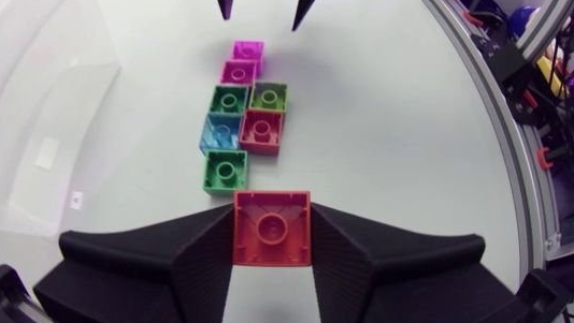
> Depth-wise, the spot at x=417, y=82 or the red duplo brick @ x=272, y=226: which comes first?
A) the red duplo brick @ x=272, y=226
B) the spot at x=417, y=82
A)
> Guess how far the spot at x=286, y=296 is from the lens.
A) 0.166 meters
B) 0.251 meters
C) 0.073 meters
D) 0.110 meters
A)
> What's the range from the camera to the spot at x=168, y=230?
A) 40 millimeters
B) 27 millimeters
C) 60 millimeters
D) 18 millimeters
C)
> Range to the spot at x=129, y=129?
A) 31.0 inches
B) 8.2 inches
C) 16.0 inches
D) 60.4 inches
B)
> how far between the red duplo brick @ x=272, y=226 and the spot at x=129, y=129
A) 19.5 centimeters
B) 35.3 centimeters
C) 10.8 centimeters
A)
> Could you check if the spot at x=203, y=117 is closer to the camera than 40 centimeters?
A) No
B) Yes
B)
